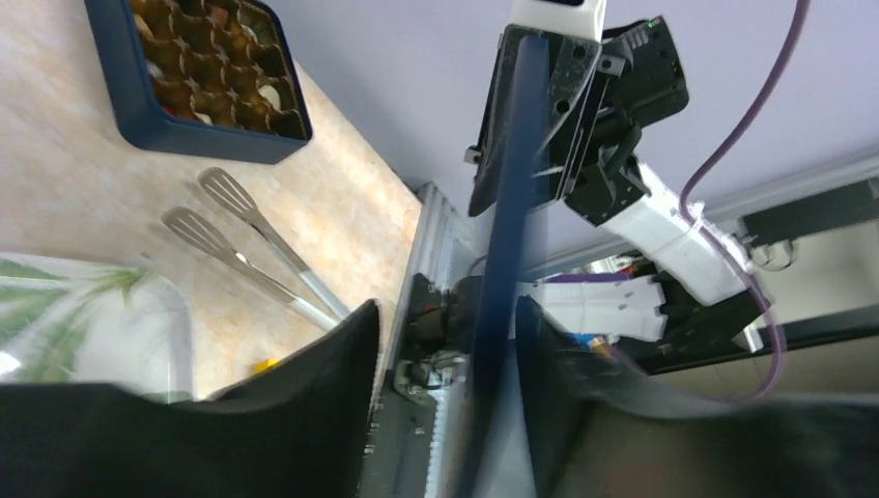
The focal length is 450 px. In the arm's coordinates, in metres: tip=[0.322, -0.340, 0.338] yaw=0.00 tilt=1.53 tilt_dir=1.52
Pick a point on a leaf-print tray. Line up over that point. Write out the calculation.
Leaf-print tray: pixel (95, 321)
Going straight down, the gripper lands at: (92, 446)
Error right in the picture: about -0.034 m
Error up in the picture: about 0.081 m
Picture right, in the arm's axes = (cos(yaw), sin(yaw)) = (cos(0.00), sin(0.00)) = (1.000, 0.000)
Picture up, in the arm's axes = (-sin(yaw), cos(yaw)) = (0.000, 1.000)
Move = error right * picture right + error up * picture up = -0.034 * (1.000, 0.000) + 0.081 * (0.000, 1.000) = (-0.034, 0.081) m
New position = tip + move = (0.322, -0.340) + (-0.034, 0.081) = (0.288, -0.259) m
Length of the move = sqrt((-0.034)^2 + 0.081^2) = 0.088 m
Already lined up (within 0.02 m)? 0.088 >= 0.02, so no
